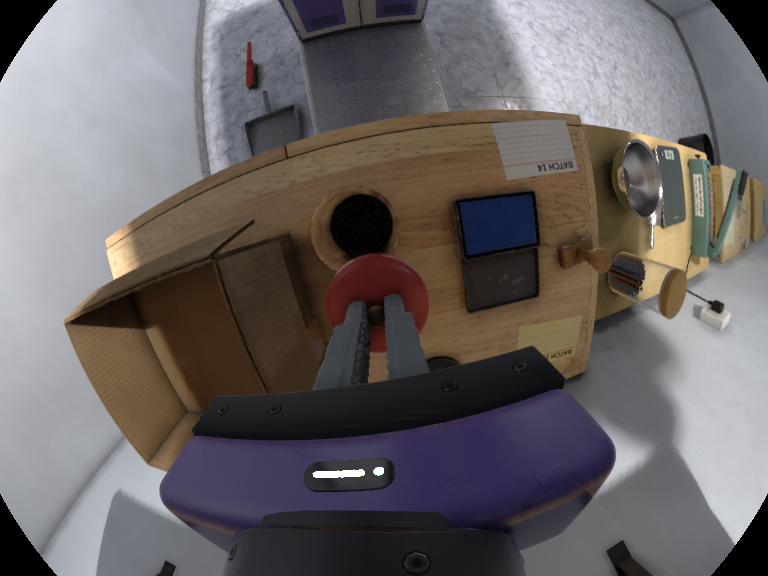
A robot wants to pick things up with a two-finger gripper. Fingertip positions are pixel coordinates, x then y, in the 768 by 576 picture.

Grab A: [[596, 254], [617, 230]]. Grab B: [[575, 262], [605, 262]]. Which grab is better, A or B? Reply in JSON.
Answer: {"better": "B", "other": "finger_hits_object"}

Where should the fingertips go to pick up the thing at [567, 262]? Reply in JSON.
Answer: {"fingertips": [[573, 269], [606, 242]]}

